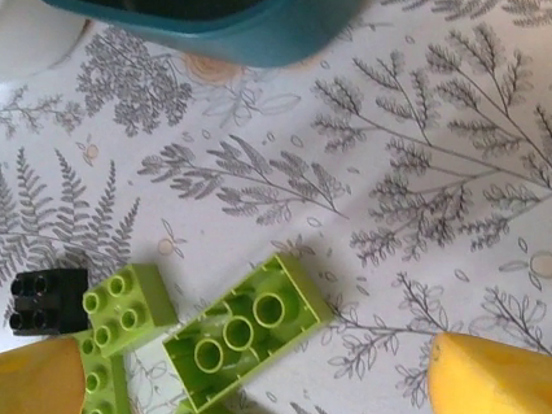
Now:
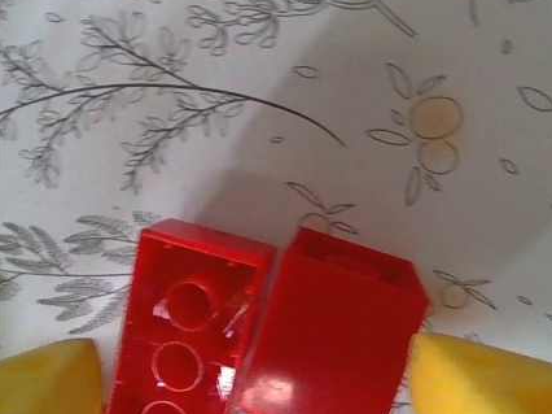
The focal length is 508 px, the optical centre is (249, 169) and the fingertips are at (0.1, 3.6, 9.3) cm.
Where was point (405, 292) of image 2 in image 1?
out of view
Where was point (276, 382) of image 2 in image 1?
out of view
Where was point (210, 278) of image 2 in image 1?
out of view
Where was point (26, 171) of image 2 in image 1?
[397, 383]
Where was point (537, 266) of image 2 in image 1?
out of view
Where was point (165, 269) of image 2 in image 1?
out of view
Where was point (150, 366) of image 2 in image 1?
out of view
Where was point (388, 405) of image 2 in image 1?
out of view
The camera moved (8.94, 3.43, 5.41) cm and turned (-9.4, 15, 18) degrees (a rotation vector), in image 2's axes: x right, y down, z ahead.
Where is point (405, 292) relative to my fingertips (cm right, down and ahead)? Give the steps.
In image 1: out of view, so can't triangulate
Depth ≈ 10.5 cm
Right of the camera = (x - centre x) × depth / focal length = (405 - 249) × 10.5 / 508 = 3.2 cm
Down from the camera = (y - centre y) × depth / focal length = (292 - 169) × 10.5 / 508 = 2.5 cm
From the fingertips = (right, down, depth) - fingertips = (3.2, 2.5, 10.5) - (0.1, 3.6, 9.3) = (3.1, -1.1, 1.2) cm
If I closed now, would that point be between the fingertips? maybe
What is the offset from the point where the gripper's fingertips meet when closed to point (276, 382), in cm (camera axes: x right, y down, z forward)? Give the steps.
In image 1: out of view, so can't triangulate
Depth ≈ 11.0 cm
Right of the camera = (x - centre x) × depth / focal length = (276 - 249) × 11.0 / 508 = 0.6 cm
Down from the camera = (y - centre y) × depth / focal length = (382 - 169) × 11.0 / 508 = 4.6 cm
From the fingertips = (right, down, depth) - fingertips = (0.6, 4.6, 11.0) - (0.1, 3.6, 9.3) = (0.5, 1.0, 1.7) cm
If I closed now, would that point be between the fingertips? maybe
